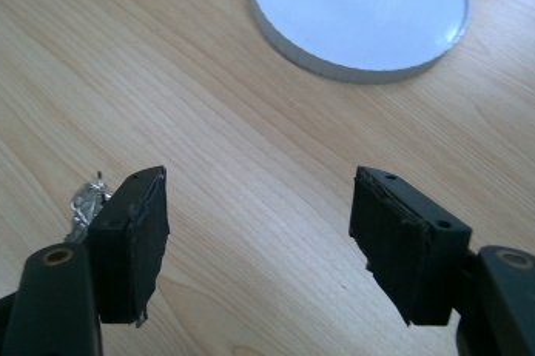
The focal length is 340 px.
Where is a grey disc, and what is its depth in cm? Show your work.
Location: (369, 33)
Opposite edges: (264, 35), (461, 35)
Span in pixels = 461 − 264 = 197 px
Physical span ≈ 14.5 cm
Distance from the camera = focal length × physical span / span in pixels = 340 × 14.5 / 197 = 25.0 cm
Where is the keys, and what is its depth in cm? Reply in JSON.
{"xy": [88, 202], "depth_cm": 20.6}
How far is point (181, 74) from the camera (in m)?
0.24
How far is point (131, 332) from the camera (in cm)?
18.2
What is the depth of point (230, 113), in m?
0.23
